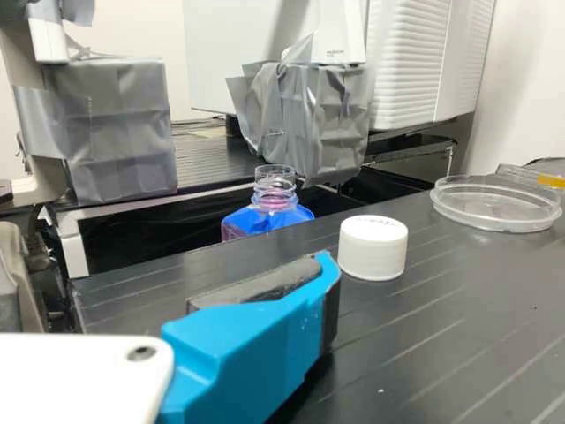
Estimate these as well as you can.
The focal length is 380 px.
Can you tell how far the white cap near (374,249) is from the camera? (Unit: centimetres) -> 21.1cm
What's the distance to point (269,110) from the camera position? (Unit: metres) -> 0.447m
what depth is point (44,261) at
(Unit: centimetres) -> 35.3cm
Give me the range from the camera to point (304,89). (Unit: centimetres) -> 39.6cm
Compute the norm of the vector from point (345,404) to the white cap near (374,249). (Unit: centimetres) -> 9.1cm
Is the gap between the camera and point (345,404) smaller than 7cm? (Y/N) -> N
